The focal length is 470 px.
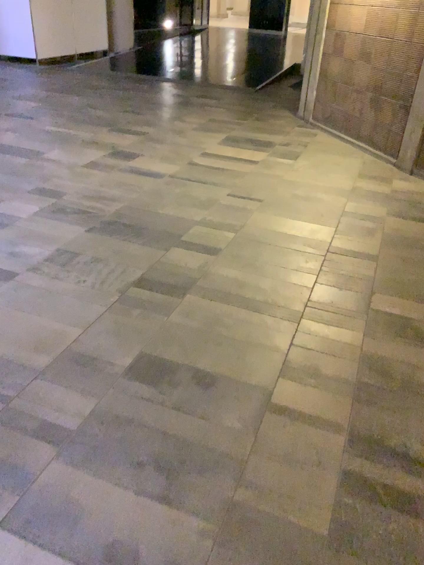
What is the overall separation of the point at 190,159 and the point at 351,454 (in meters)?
3.39

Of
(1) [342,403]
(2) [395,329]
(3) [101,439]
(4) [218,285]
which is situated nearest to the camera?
(3) [101,439]

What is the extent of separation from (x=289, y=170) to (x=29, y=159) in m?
2.37

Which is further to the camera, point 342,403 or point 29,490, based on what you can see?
point 342,403

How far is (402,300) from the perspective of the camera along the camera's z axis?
2.51 m

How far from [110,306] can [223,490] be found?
1132 millimetres

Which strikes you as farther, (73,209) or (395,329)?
(73,209)

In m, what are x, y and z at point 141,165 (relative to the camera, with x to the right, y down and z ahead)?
(-0.63, -1.00, 4.22)

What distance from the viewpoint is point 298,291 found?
256 centimetres

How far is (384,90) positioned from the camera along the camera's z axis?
4598 mm

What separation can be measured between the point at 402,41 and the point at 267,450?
161 inches

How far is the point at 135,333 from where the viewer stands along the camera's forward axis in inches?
85.6

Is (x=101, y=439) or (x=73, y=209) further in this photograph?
(x=73, y=209)

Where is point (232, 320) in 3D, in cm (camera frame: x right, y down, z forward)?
(10, 21, 230)

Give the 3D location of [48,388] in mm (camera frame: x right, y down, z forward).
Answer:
(-639, 441, 1846)

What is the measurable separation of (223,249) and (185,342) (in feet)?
3.07

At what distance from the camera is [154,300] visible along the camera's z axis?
2.41m

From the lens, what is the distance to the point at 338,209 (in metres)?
3.60

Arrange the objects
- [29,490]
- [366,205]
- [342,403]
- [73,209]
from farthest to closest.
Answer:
[366,205], [73,209], [342,403], [29,490]

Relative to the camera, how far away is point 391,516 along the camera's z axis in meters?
1.46

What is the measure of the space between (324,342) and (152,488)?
107 cm

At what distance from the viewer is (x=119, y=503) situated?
1.45m

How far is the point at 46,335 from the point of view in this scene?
2.12m
